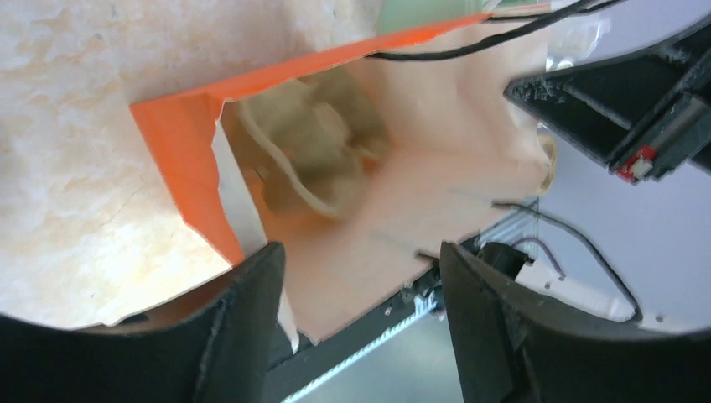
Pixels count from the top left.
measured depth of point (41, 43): 28.1 cm.
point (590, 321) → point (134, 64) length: 38.0 cm.
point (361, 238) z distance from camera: 23.7 cm.
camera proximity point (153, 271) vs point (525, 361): Point (525, 361).
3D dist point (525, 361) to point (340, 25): 44.2 cm.
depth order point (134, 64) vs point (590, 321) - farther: Point (134, 64).
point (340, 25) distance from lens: 43.5 cm.
